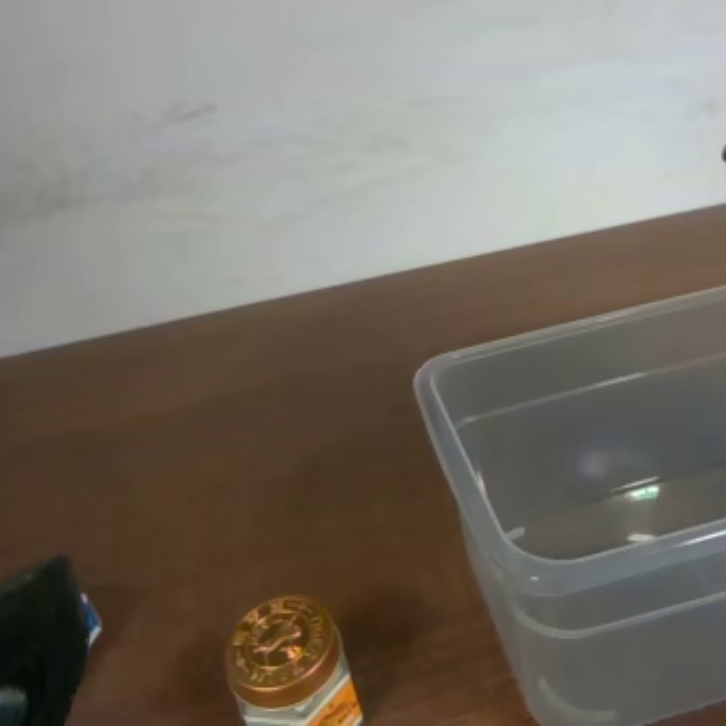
Which would be closer to the fingertips, the container at (665, 437) or the jar? the jar
